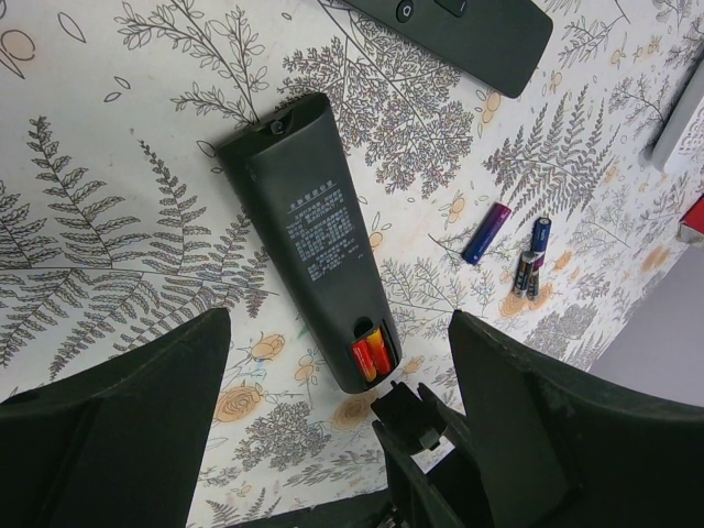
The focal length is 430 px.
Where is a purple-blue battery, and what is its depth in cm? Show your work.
Location: (499, 213)
Edges: (467, 261), (504, 206)
Span in pixels = √((504 − 467)² + (261 − 206)²) = 66 px
Real span ≈ 4.1 cm
Distance = focal length × real span ÷ span in pixels = 430 × 4.1 ÷ 66 = 26.7 cm
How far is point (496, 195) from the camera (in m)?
0.272
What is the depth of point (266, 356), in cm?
23.2
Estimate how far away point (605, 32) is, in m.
0.247
